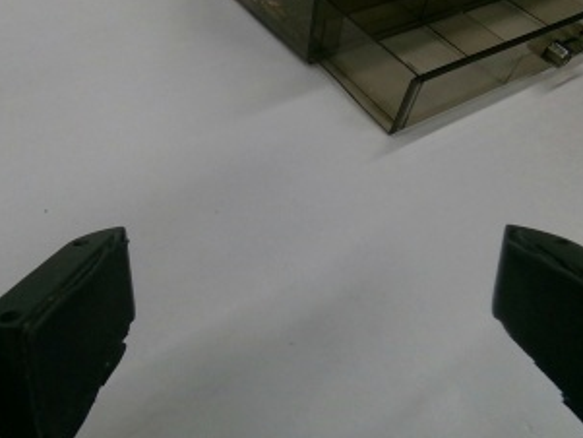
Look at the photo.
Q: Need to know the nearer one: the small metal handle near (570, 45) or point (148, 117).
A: Point (148, 117).
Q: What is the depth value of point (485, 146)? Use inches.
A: 7.7 in.
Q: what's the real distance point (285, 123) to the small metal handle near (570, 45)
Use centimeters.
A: 15.4 cm.
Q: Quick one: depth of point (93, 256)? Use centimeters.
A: 7.5 cm.
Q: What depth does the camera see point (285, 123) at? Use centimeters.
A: 19.3 cm.
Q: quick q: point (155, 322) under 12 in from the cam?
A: Yep.
